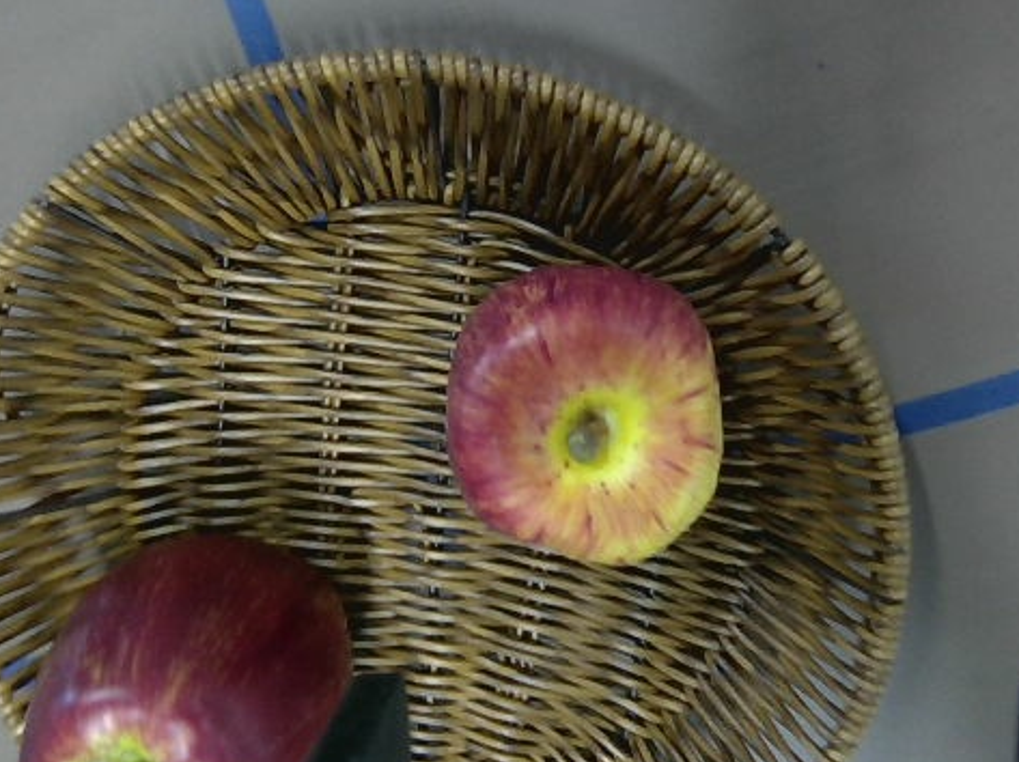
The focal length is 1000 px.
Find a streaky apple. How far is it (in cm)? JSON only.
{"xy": [582, 394], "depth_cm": 21.1}
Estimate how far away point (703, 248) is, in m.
0.248
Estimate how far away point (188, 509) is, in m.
0.280
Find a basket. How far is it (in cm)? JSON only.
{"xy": [207, 332], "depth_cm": 26.7}
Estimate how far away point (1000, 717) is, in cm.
30.4
